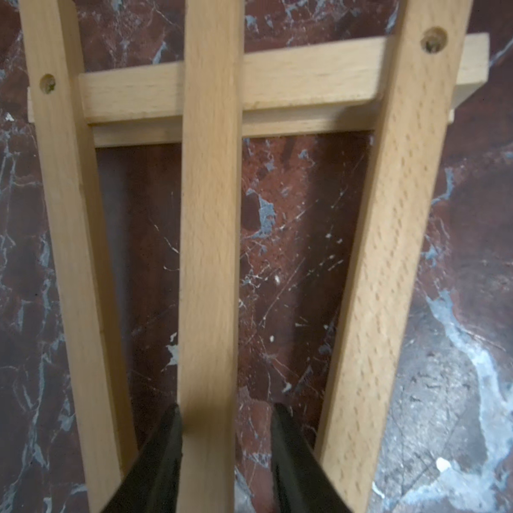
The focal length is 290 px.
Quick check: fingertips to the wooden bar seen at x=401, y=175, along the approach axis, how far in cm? Roughly 3.2 centimetres ahead of the tips.
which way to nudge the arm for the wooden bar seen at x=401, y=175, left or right From what I can see, right.
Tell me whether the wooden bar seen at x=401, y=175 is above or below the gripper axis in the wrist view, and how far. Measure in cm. Move 6.7 centimetres up.
